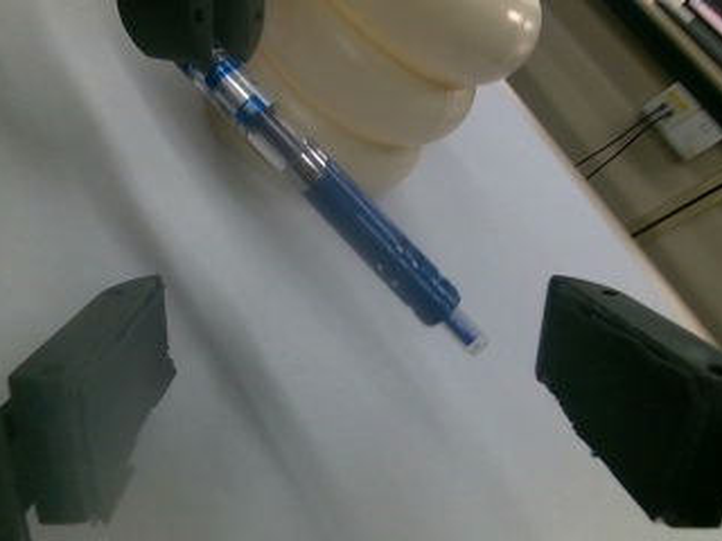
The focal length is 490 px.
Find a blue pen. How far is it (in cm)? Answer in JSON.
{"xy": [400, 264], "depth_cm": 11.4}
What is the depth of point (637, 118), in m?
1.25
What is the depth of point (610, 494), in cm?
20.8
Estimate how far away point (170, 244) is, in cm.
15.7
